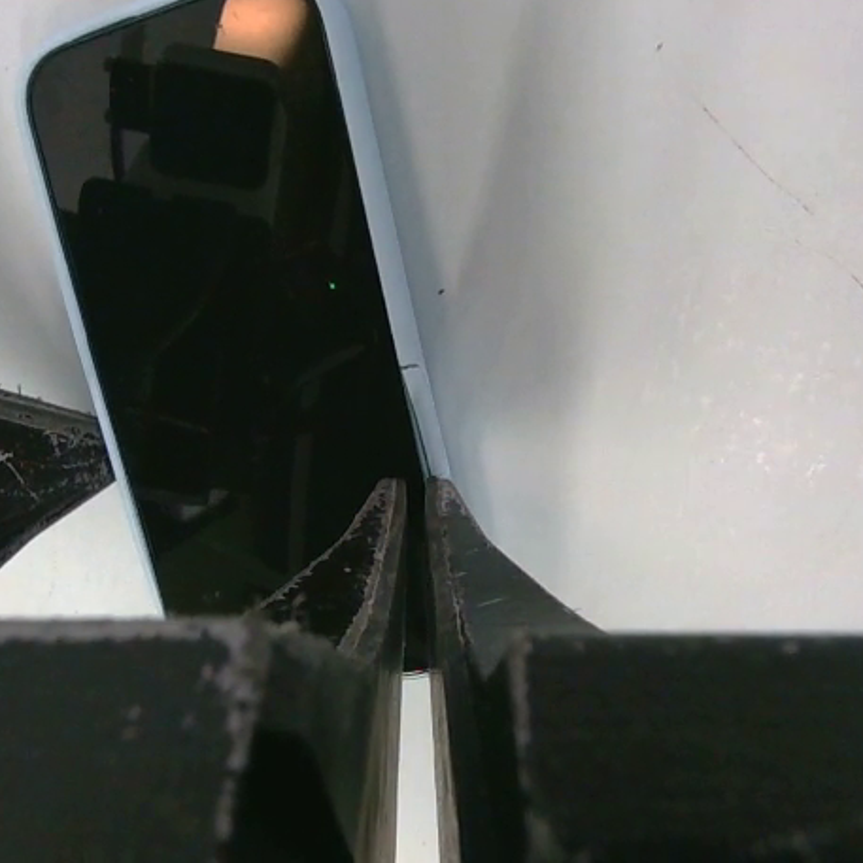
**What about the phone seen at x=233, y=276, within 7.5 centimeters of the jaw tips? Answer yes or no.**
yes

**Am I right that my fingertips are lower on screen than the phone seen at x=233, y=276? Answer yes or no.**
yes

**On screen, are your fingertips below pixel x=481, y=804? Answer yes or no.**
no

